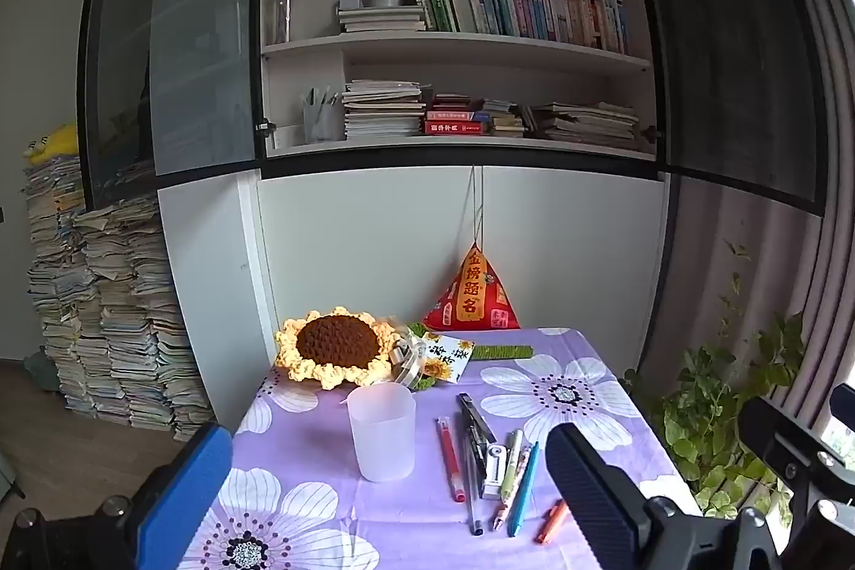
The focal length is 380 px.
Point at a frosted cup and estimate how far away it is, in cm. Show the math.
Pixel: (382, 432)
Opposite edges: (353, 438), (416, 426)
Span in pixels = √((416 - 353)² + (438 - 426)²) = 64 px
True span ≈ 6.7 cm
Depth = focal length · true span / span in pixels = 380 · 6.7 / 64 = 39.8 cm
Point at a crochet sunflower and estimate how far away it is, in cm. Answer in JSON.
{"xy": [338, 346], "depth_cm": 56.5}
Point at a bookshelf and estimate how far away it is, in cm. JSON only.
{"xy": [453, 48], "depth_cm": 76.3}
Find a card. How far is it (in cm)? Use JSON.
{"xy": [449, 361], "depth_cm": 58.6}
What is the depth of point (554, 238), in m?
0.844
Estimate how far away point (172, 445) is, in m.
1.122
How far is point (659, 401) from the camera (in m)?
0.697
